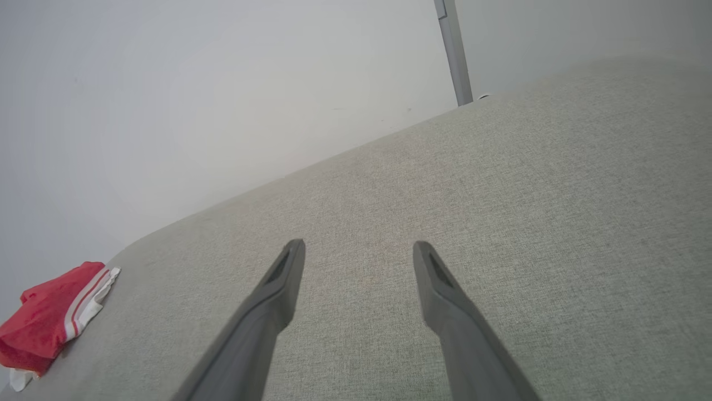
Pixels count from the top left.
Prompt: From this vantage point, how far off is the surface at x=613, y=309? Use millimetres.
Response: 145 mm

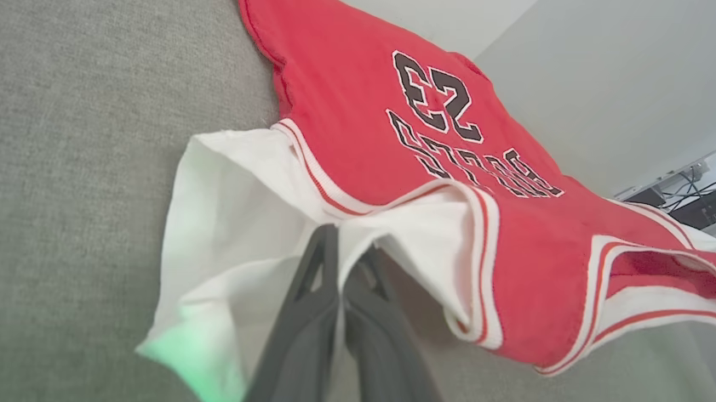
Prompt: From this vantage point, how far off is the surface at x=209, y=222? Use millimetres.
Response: 154 mm

